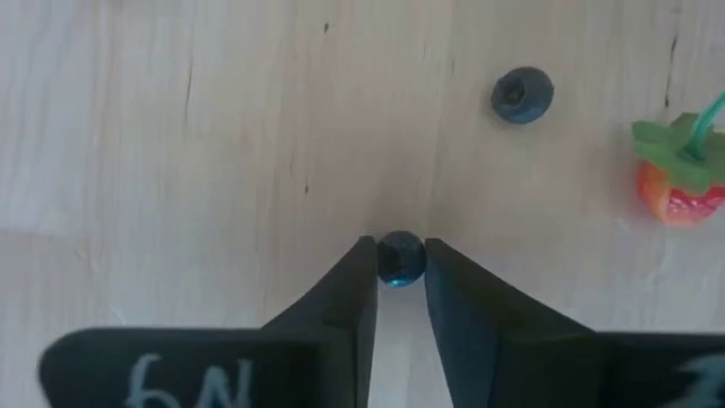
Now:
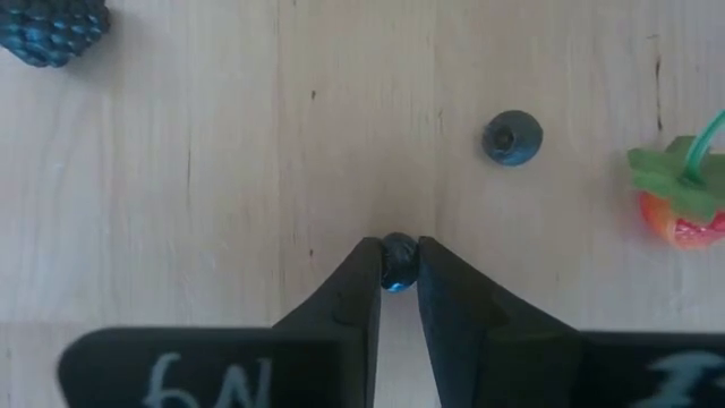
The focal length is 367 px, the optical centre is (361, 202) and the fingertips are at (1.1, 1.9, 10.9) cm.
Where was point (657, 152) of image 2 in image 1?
[661, 126]
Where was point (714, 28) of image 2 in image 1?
out of view
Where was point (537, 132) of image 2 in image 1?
[548, 89]
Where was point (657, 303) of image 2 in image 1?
[637, 275]
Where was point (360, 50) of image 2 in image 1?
out of view
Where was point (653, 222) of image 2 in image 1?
[647, 193]
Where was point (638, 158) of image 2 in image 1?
[642, 130]
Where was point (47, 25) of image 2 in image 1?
out of view
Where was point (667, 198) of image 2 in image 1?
[666, 170]
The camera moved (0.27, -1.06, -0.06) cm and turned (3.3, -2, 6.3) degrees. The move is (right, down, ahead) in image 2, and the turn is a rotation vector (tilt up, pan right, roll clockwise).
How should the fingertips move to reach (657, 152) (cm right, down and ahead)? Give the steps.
In image 1: (661, 126)
Lens distortion: small
With the camera's turn undone = (661, 126) rotated by (-3.3, 2, -6.3) degrees = (670, 112)
Disparity in y = 112 - 152 = -40 px
Pixels from centre = 112 - 202 = -90 px
Depth = (focal length · move down - pixels from centre · move ahead) / disparity = (367 · (-1.06) - (-90) · (-0.06)) / (-40) = (-389.02 - 5.4) / (-40) = -394.42 / (-40) = 9.9 cm
Right of the camera ≈ 8.1 cm
Down from the camera ≈ -1.4 cm
Offset = (right, down, depth) - fingertips = (8.1, -1.4, 9.9) - (1.1, 1.9, 10.9) = (7.0, -3.3, -1.0) cm
If I closed now, would that point be between the fingertips? no
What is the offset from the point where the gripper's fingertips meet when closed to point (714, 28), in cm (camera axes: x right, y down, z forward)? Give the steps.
In image 1: out of view, so can't triangulate
Depth by eye ≈ 10.3 cm
Right of the camera = (x - centre x) · depth / focal length = (714 - 361) · 10.3 / 367 = 9.9 cm
Down from the camera = (y - centre y) · depth / focal length = (28 - 202) · 10.3 / 367 = -4.9 cm
Offset = (right, down, depth) - fingertips = (9.9, -4.9, 10.3) - (1.1, 1.9, 10.9) = (8.8, -6.8, -0.6) cm
If I closed now, would that point be between the fingertips? no
